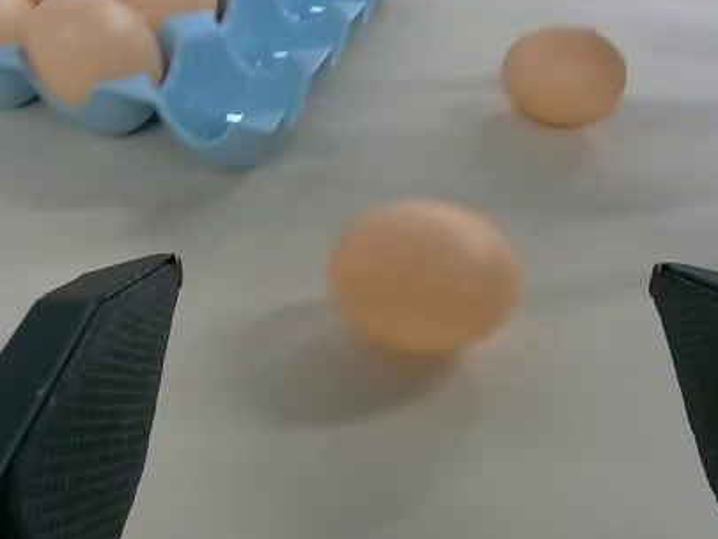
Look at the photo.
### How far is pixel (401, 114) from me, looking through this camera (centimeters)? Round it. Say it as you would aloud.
twenty-seven centimetres

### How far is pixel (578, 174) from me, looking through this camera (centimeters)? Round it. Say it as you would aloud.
twenty-five centimetres

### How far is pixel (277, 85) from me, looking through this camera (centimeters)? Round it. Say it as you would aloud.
twenty-three centimetres

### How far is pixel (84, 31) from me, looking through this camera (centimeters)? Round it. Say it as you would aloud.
twenty-one centimetres

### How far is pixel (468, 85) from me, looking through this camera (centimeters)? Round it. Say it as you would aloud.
thirty centimetres

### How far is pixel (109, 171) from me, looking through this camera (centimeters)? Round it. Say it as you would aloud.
twenty-two centimetres

